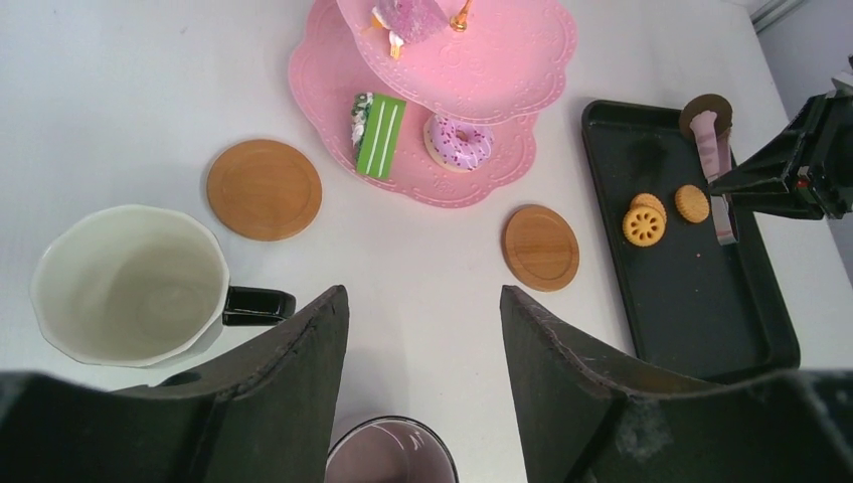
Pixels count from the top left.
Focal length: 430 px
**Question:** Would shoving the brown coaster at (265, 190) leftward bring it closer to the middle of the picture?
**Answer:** no

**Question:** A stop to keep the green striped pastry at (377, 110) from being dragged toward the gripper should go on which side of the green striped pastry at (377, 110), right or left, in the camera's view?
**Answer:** right

